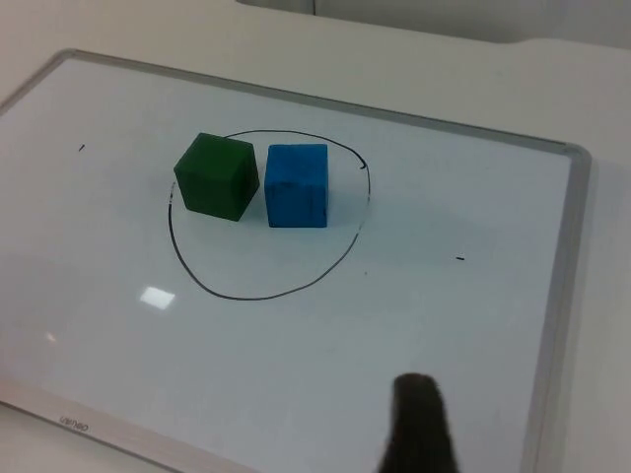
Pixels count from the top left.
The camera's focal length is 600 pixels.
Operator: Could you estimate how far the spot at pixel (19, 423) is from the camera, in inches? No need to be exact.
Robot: 16 in
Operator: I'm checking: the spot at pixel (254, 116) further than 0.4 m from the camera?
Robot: Yes
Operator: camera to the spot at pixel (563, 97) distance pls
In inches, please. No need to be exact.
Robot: 25 in
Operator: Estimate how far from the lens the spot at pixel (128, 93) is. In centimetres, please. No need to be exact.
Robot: 65 cm
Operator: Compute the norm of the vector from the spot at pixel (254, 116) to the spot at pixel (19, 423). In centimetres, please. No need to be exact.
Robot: 36 cm
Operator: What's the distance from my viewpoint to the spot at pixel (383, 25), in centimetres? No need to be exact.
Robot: 78 cm
